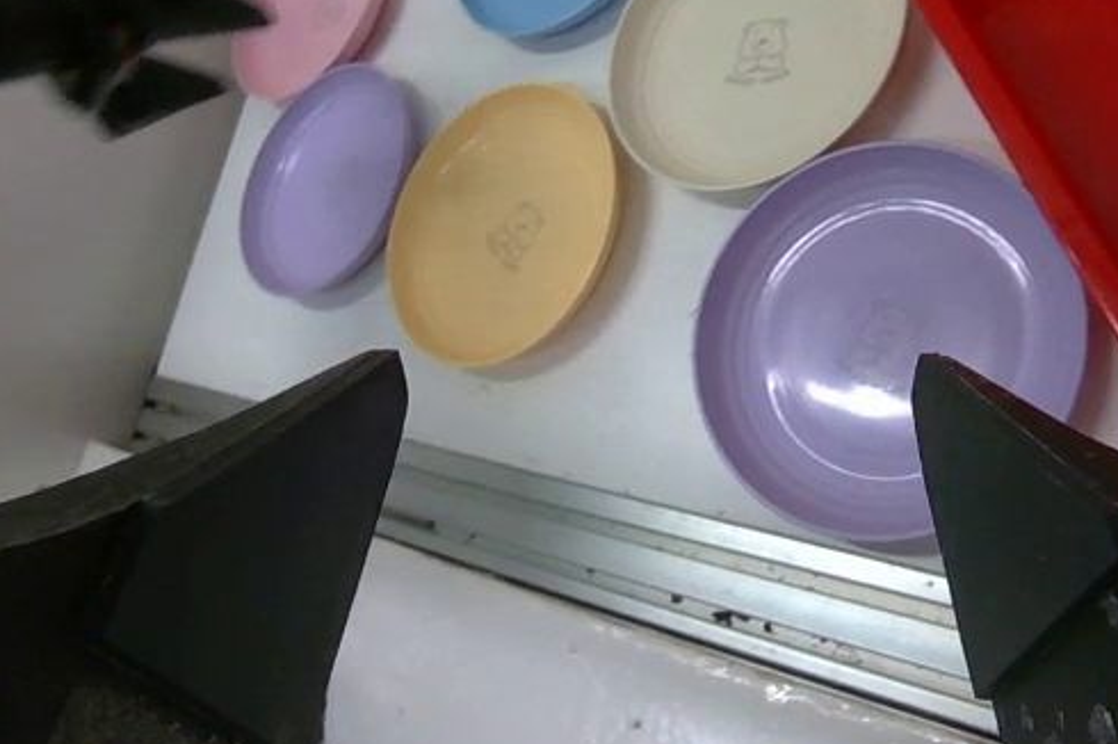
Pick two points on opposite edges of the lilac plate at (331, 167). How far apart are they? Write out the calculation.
Physical span ~ 19.6 cm
Opposite edges: (284, 294), (371, 66)
Span in the image = sqrt((371 - 284)**2 + (294 - 66)**2) = 244 px
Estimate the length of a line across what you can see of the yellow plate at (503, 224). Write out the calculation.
Physical span ~ 19.8 cm
Opposite edges: (438, 356), (570, 93)
Span in the image = sqrt((570 - 438)**2 + (356 - 93)**2) = 294 px
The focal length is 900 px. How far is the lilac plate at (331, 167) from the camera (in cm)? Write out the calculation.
Depth = focal length * physical span / span in the image = 900 * 19.6 / 244 = 72.3 cm
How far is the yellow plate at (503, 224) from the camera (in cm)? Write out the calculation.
Depth = focal length * physical span / span in the image = 900 * 19.8 / 294 = 60.6 cm
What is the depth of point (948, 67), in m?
0.482
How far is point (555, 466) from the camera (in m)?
0.543
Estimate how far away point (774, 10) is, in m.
0.552
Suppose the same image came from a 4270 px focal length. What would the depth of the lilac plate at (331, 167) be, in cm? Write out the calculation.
Depth = focal length * physical span / span in the image = 4270 * 19.6 / 244 = 343.0 cm
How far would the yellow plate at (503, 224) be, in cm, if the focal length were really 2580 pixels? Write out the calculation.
Depth = focal length * physical span / span in the image = 2580 * 19.8 / 294 = 173.8 cm
